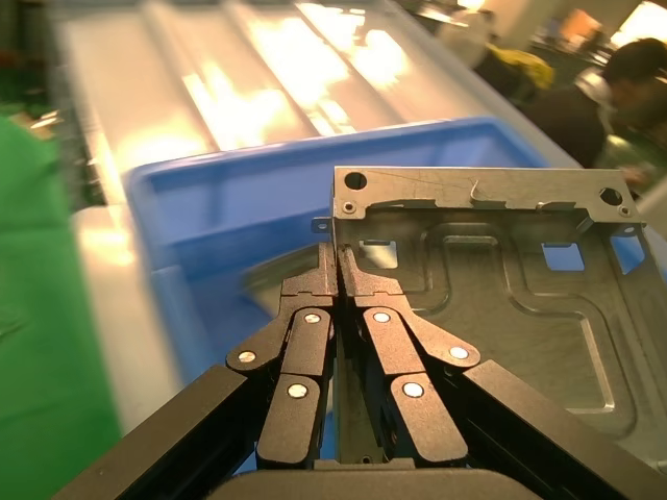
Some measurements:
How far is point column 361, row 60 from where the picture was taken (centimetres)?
66.9 cm
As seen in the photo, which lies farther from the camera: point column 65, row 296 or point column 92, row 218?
point column 92, row 218
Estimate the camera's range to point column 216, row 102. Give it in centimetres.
50.9 cm
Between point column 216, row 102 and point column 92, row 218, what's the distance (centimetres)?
36.2 cm
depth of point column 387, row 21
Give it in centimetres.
78.2 cm
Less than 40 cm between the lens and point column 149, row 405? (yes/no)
no
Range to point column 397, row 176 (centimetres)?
20.5 cm
